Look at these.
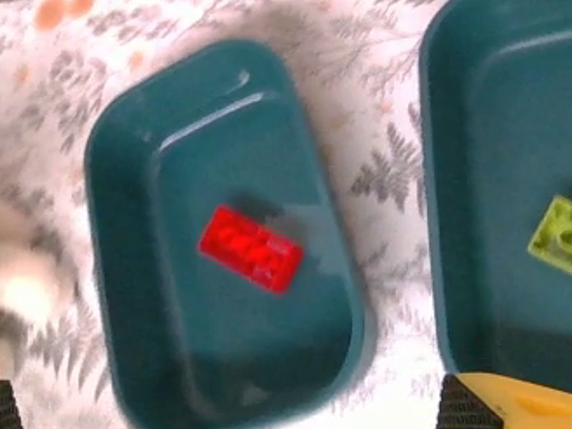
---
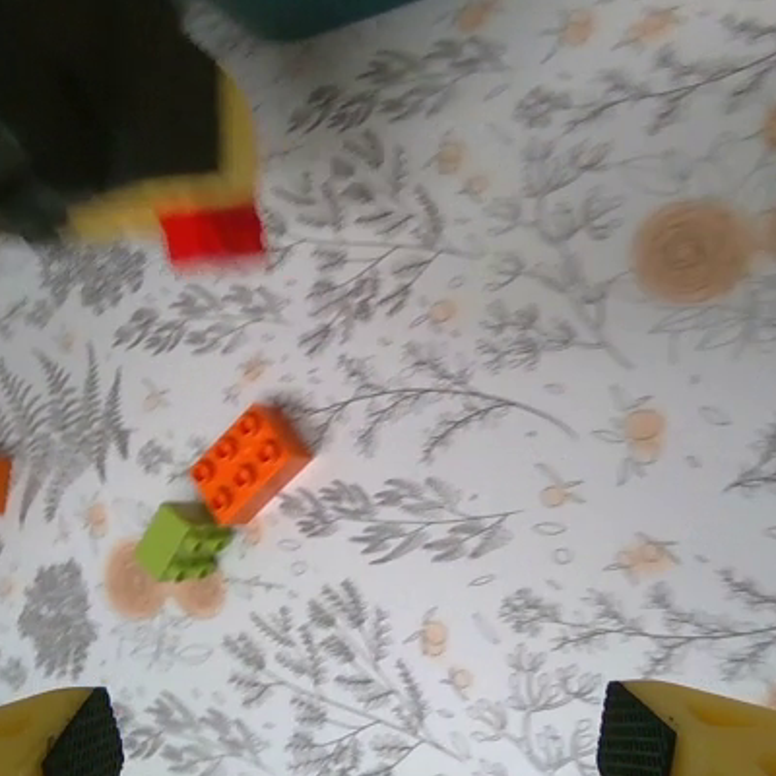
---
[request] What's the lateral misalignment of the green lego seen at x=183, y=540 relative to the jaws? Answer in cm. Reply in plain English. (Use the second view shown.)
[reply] 7.3 centimetres left or so.
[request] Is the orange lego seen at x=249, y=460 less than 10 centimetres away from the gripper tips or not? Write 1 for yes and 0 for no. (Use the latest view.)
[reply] 0
